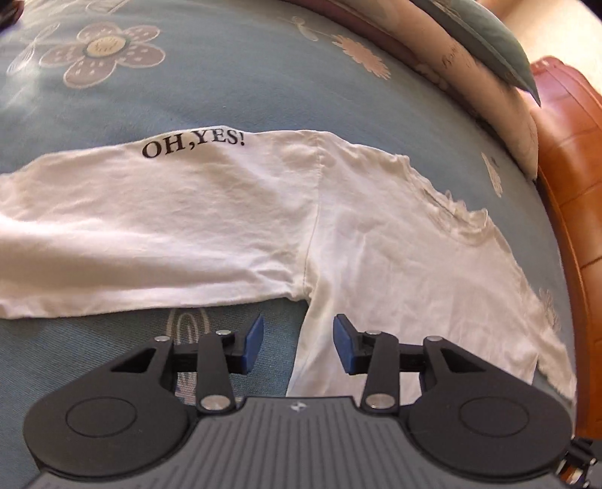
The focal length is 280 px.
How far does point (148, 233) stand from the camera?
164mm

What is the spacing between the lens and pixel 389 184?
0.304 meters

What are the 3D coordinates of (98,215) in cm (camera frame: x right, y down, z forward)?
(-13.4, -2.6, 15.2)

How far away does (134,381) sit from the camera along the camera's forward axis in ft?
0.202

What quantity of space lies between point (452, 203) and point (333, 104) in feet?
0.708

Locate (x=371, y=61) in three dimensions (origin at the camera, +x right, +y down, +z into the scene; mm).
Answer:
(156, -402, 471)

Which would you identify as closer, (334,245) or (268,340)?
(268,340)

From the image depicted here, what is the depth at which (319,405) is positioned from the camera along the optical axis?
6.0 cm

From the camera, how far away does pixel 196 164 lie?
0.650 feet

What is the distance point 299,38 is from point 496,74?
0.690 meters

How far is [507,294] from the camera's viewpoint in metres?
0.343

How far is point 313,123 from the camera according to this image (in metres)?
0.284

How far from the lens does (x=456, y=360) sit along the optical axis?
0.080 m

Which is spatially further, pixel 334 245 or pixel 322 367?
pixel 334 245

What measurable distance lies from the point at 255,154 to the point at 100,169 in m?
0.129

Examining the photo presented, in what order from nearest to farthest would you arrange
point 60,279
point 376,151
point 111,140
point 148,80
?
point 60,279, point 111,140, point 148,80, point 376,151

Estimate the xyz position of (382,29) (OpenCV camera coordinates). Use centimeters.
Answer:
(21.5, -56.3, 51.2)

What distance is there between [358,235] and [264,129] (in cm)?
13.3

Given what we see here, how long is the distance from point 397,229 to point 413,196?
6.9 centimetres

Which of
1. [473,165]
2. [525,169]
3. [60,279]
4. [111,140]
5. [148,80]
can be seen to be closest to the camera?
[60,279]

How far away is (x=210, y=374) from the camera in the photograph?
0.241ft

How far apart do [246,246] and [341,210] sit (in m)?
0.098

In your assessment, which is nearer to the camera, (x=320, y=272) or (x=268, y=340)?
(x=268, y=340)
